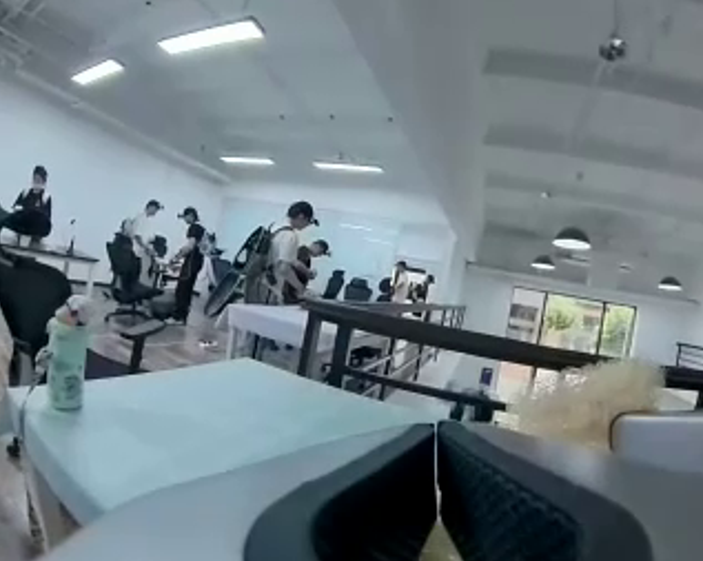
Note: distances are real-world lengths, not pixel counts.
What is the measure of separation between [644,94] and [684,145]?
1389mm

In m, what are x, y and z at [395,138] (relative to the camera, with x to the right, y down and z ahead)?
(0.637, -2.248, 5.002)

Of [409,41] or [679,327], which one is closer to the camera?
[409,41]

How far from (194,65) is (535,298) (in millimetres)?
6517

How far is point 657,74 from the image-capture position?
209.6cm

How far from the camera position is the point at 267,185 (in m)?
6.165

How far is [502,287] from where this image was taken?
5608 mm

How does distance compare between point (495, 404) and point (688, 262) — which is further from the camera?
point (688, 262)

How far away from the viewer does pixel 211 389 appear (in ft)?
2.964

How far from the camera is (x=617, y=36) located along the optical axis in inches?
51.88

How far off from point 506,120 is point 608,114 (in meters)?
1.355

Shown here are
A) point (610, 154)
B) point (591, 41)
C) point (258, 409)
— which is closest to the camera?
point (258, 409)

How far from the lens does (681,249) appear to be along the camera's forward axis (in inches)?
173.35

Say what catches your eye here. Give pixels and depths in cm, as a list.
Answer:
- table [209,413]: 75.7 cm

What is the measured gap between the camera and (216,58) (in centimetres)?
385.5

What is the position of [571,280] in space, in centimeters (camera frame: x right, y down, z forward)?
(394.9, 2.7, 520.7)

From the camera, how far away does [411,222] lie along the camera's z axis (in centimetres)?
546.4

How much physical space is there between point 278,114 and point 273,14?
223.4 cm
